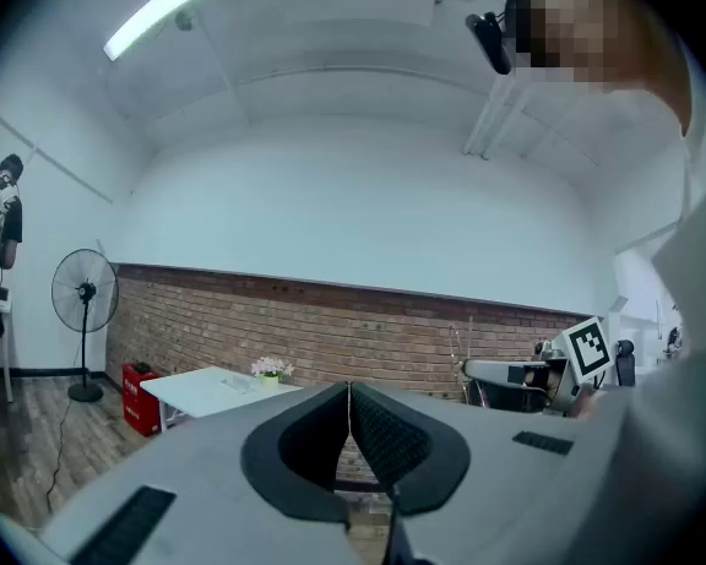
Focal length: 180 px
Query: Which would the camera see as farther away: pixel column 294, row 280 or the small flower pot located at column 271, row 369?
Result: pixel column 294, row 280
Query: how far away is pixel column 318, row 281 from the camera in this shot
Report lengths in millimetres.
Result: approximately 1078 millimetres
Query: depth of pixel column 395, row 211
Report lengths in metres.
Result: approximately 1.190 metres
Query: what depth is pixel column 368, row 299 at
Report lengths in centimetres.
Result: approximately 118.9 centimetres
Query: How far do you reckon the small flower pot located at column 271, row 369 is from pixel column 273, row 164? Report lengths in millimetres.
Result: approximately 1524 millimetres
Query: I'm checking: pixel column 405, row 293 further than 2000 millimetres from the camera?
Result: no
